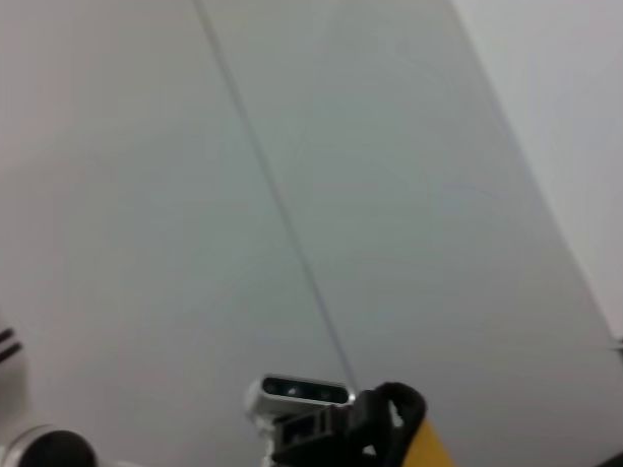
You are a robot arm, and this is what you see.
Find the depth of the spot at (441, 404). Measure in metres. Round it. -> 0.86 m
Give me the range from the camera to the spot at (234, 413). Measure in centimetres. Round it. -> 79 cm
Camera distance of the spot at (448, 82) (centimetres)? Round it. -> 101 cm
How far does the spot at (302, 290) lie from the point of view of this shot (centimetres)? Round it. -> 86 cm
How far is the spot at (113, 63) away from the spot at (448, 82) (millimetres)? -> 521 mm
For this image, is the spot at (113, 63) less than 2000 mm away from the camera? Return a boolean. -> True
